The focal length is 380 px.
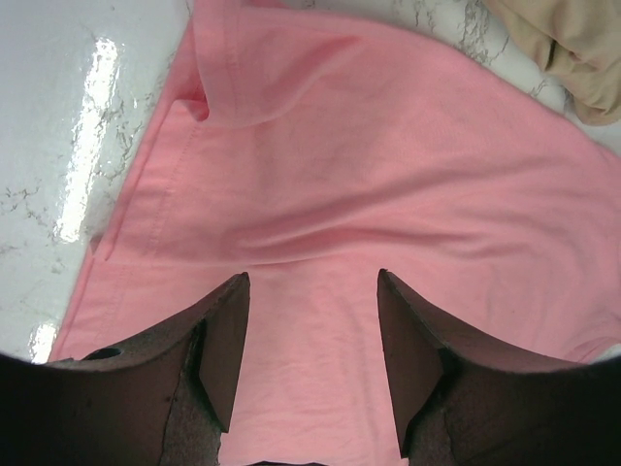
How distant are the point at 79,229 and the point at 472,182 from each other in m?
0.283

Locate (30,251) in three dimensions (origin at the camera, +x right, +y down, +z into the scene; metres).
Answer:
(-0.171, 0.010, 0.225)

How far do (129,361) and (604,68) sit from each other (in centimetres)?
28.8

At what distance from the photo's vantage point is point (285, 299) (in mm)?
298

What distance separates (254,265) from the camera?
27.4cm

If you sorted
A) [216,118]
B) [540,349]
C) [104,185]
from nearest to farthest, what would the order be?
[216,118], [104,185], [540,349]

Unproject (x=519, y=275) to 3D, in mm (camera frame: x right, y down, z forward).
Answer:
(202, 40, 374)

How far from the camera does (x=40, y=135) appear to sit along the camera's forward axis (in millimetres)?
201

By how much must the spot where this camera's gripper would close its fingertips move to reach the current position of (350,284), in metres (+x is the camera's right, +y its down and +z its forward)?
(0.030, 0.023, 0.165)

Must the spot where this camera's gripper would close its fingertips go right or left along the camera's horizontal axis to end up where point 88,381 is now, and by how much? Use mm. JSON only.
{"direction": "left", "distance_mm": 26}

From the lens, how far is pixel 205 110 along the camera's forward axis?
0.206 metres

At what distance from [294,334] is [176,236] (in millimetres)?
133

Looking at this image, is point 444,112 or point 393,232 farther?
point 393,232

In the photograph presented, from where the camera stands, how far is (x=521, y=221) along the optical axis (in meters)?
0.344

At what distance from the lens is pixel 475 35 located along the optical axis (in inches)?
9.98

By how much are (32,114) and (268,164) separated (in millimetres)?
128

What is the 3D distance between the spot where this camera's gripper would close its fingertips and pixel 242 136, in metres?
0.124

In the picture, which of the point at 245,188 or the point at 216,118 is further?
the point at 245,188

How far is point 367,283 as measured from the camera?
320mm

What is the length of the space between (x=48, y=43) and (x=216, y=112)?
0.285 feet

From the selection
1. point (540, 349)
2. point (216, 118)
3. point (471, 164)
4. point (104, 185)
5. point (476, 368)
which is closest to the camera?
point (476, 368)

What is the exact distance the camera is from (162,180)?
0.229 m

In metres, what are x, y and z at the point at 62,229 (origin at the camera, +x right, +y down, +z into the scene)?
(-0.152, -0.003, 0.225)

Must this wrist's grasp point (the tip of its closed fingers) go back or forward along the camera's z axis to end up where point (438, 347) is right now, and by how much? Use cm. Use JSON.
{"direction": "back", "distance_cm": 7.0}

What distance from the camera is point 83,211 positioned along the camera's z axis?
0.737 feet

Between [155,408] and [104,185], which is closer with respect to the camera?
[155,408]

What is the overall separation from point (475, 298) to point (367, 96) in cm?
23.0
